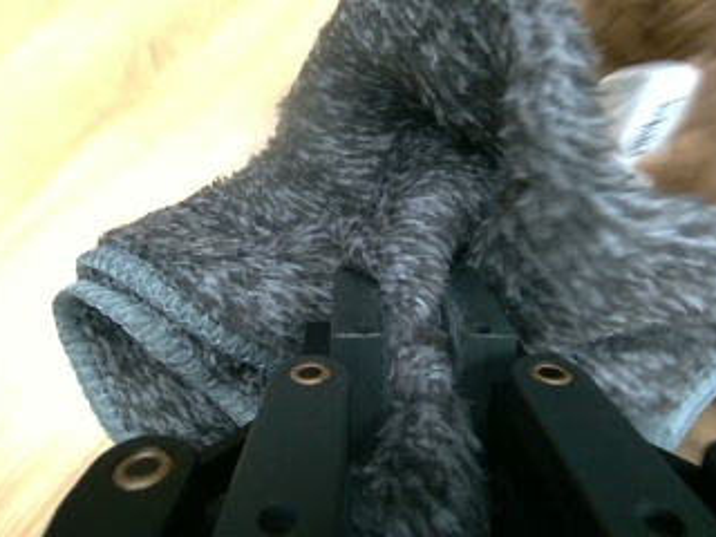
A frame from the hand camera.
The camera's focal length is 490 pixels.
* **camera range to point column 556, row 97:** 8 cm
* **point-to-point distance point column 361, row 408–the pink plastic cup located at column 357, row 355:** no pink plastic cup visible
* **farther target (point column 21, row 227, the fabric located at column 417, row 336):** point column 21, row 227
